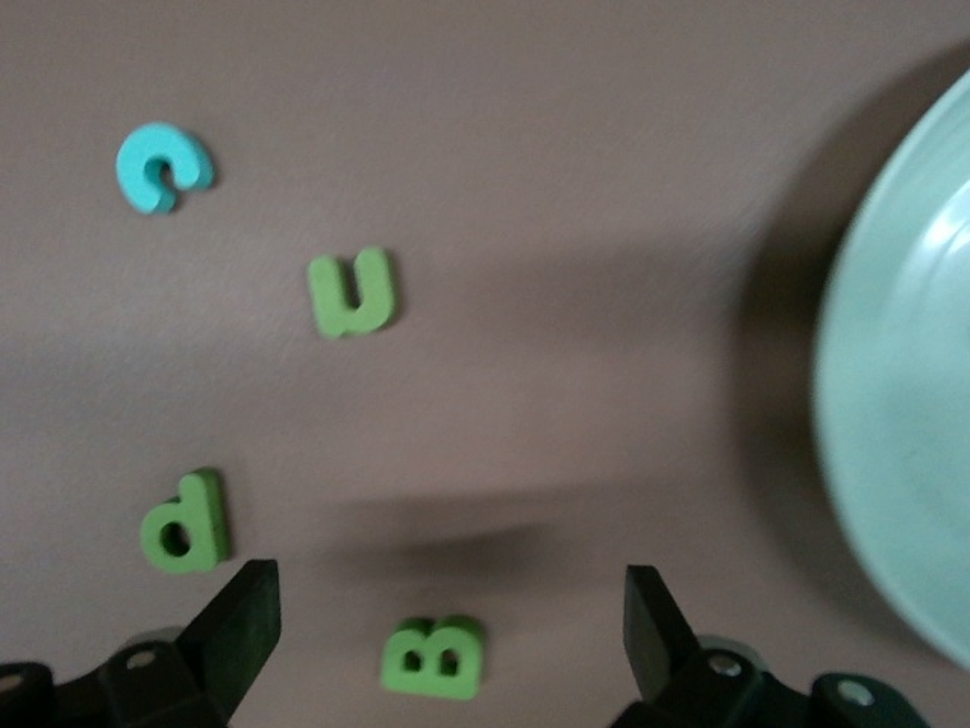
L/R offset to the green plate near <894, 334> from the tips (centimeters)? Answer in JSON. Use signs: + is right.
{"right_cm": 12.6}
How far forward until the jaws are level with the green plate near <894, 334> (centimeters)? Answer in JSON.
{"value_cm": 0.8}
